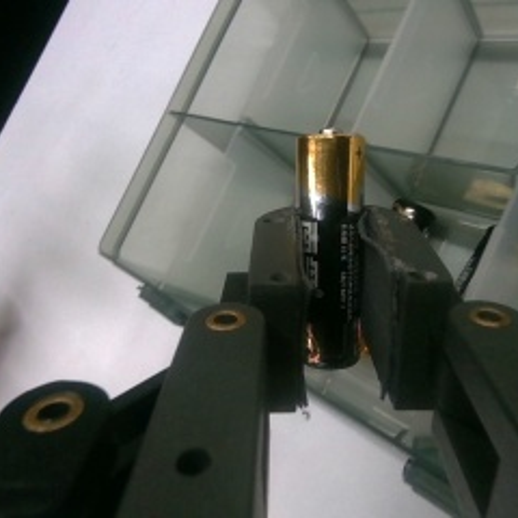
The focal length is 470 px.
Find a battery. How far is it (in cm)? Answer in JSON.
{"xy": [329, 150], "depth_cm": 8.3}
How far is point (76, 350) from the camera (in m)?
0.253
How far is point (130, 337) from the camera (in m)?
0.229
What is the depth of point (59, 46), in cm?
41.6
